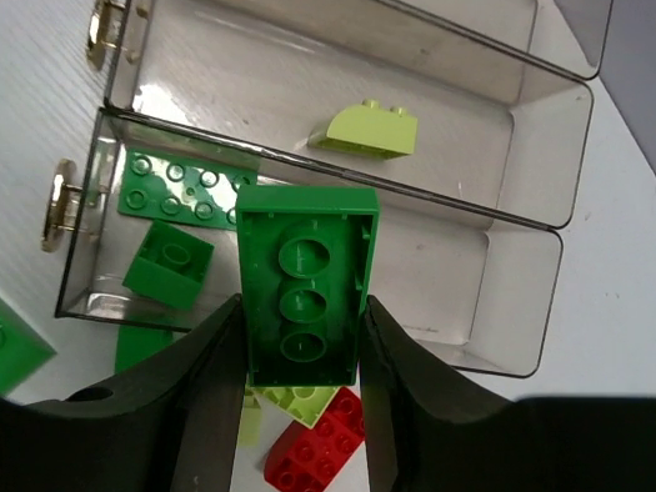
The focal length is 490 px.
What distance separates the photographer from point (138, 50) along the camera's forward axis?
0.223 metres

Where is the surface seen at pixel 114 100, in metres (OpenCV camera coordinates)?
(-0.083, -0.056, 0.188)

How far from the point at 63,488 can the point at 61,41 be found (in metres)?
0.240

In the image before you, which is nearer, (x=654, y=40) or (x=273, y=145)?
(x=273, y=145)

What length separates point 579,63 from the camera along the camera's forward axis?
32.4 cm

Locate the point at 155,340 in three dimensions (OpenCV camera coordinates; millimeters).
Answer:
(-78, 42, 219)

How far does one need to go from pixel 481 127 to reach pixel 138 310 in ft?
0.738

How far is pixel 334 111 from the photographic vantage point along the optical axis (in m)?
0.273

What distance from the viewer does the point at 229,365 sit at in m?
0.111

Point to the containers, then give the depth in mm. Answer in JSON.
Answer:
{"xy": [546, 209], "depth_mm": 271}

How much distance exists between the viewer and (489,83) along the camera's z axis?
27.9cm

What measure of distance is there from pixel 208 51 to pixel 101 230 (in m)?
0.105

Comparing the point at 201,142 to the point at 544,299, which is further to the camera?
the point at 544,299

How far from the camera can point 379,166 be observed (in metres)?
0.283

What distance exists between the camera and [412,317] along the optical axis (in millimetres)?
295

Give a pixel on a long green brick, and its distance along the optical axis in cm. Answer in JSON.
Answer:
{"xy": [303, 271], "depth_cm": 11.4}

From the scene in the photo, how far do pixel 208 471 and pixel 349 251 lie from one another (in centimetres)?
5.5

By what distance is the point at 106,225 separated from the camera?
9.37 inches

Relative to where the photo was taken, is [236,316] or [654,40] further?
[654,40]
